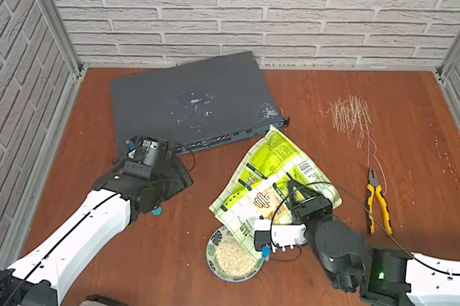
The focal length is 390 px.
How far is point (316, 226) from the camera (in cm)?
66.2
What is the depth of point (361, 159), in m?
1.026
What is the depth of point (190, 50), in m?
1.220
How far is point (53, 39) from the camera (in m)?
1.139
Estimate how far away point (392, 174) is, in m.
0.999
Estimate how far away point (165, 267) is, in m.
0.849
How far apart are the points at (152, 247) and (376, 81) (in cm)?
81.3
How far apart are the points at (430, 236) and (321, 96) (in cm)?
46.9
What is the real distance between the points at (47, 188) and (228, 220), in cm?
52.1
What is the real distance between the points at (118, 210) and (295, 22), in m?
0.774
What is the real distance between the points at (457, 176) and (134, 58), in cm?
99.0
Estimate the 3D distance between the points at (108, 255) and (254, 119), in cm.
48.4
